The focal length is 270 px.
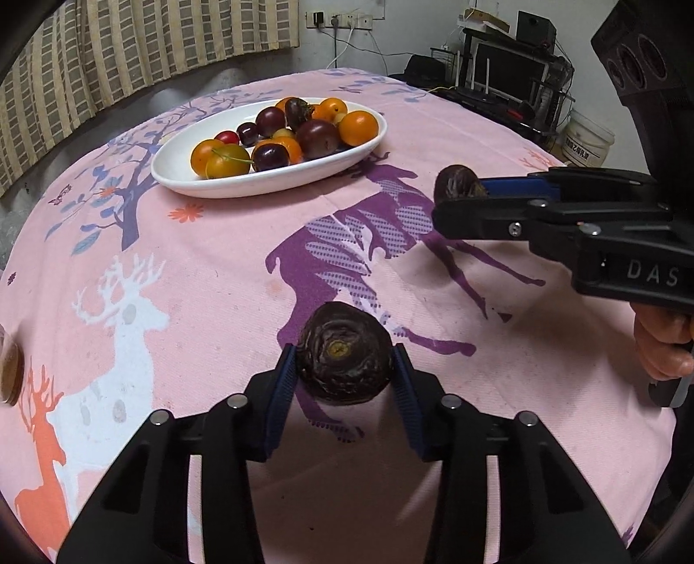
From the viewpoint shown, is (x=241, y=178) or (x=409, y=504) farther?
(x=241, y=178)

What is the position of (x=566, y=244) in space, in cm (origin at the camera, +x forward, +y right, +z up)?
(5.8, 6.7, 1.2)

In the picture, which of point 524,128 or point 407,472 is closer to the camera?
point 407,472

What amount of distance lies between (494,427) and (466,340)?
69 mm

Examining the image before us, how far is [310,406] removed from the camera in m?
0.111

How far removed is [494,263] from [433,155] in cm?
15.4

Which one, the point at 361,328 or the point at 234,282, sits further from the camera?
the point at 234,282

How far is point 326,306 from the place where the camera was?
0.119 m

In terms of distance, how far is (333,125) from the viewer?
21.5 cm

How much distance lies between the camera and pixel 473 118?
35.0 centimetres

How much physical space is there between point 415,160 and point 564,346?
21.7 centimetres

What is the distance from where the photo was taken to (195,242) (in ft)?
0.561

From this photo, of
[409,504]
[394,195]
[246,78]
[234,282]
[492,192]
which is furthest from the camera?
[246,78]

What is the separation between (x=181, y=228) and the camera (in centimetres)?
18.0

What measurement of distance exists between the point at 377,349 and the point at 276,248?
9.8 centimetres

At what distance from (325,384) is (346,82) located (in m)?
0.651

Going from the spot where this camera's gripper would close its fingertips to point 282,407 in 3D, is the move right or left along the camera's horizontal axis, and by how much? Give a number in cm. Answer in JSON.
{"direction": "left", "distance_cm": 2.2}

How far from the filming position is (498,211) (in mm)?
89

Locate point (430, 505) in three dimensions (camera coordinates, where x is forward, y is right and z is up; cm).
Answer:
(8.1, 3.7, -9.4)

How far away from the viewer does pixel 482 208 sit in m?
0.093

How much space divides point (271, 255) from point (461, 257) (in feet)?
0.414

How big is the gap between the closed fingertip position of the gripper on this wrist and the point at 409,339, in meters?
0.035

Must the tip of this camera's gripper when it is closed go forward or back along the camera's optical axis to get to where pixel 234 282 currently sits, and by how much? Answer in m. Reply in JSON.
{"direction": "forward", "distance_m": 0.021}

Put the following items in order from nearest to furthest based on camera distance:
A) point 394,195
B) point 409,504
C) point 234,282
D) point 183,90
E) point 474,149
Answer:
point 409,504, point 234,282, point 394,195, point 474,149, point 183,90

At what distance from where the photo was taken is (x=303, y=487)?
0.087m

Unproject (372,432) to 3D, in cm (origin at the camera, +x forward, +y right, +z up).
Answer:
(10.3, 1.3, -6.4)

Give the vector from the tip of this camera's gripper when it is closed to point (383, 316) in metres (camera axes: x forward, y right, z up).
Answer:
(0.011, 0.022, 0.018)
